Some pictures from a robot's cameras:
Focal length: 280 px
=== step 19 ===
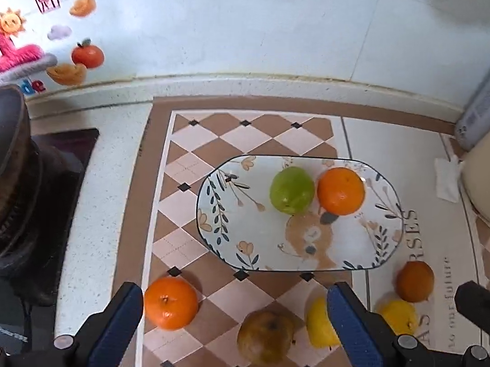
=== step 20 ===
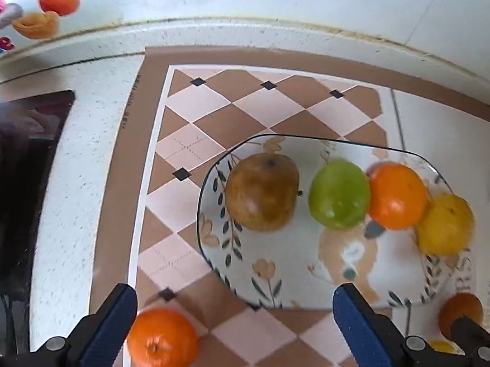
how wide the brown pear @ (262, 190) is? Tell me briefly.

The true width of the brown pear @ (262, 190) is 6.5 centimeters.

